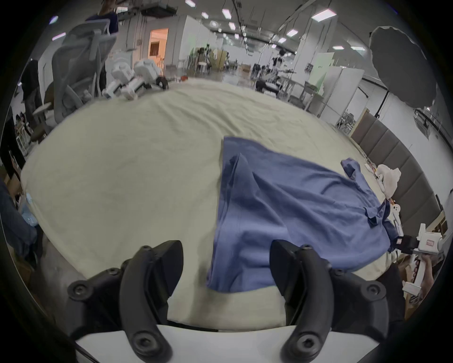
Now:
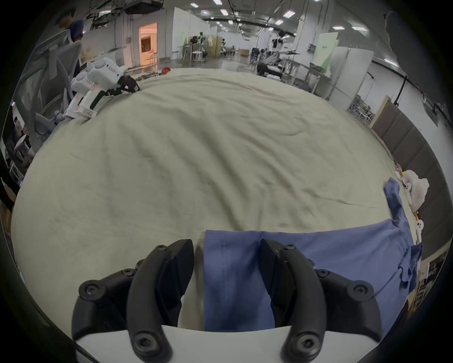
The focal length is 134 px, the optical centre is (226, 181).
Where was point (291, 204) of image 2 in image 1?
[260, 139]
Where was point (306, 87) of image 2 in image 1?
[300, 105]
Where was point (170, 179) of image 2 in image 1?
[207, 124]
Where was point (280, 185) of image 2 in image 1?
[255, 134]
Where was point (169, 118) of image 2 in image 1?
[201, 106]
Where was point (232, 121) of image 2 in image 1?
[234, 112]
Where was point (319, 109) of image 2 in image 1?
[295, 115]
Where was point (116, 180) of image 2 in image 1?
[178, 122]
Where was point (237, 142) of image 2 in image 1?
[236, 119]
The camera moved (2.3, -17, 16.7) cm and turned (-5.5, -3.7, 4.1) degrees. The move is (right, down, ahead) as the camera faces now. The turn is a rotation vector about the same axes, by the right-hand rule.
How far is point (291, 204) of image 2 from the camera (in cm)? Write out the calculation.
Match in image 1: (260, 139)
Lens distortion: too large to triangulate
Depth ≈ 14.0 cm
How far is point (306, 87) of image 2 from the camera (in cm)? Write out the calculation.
Match in image 1: (300, 105)
Lens distortion: too large to triangulate
Depth ≈ 302.8 cm
